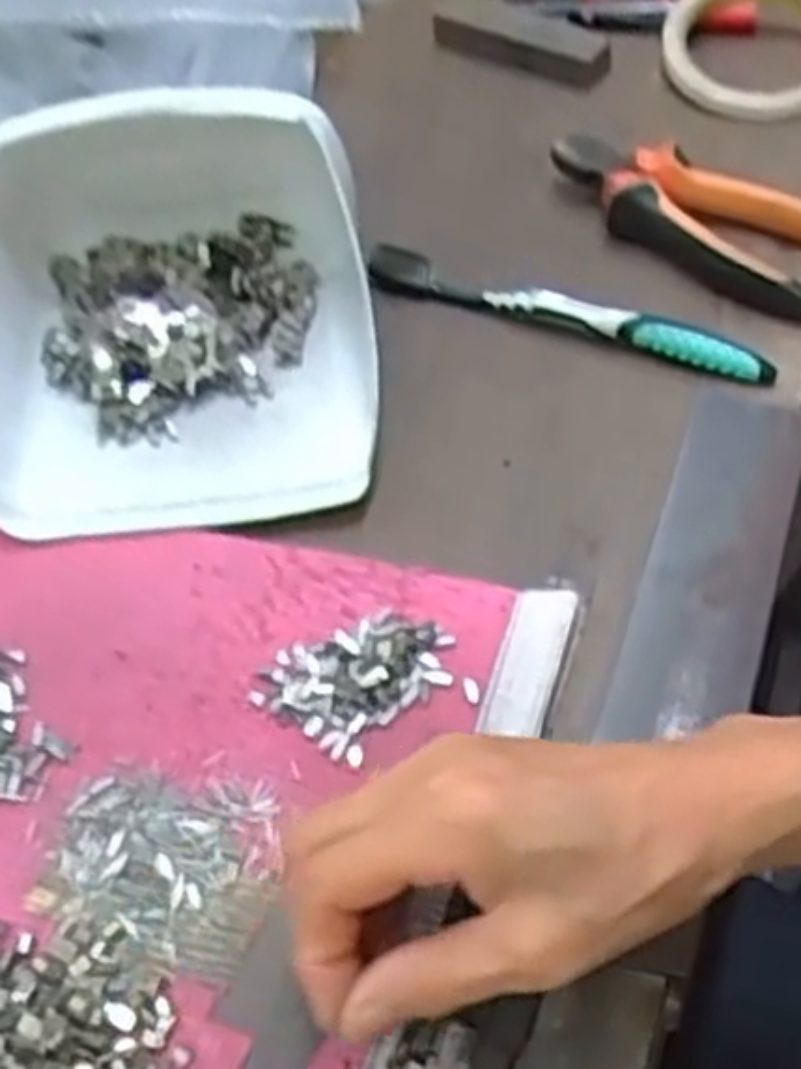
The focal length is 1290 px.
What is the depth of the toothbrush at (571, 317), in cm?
55.4
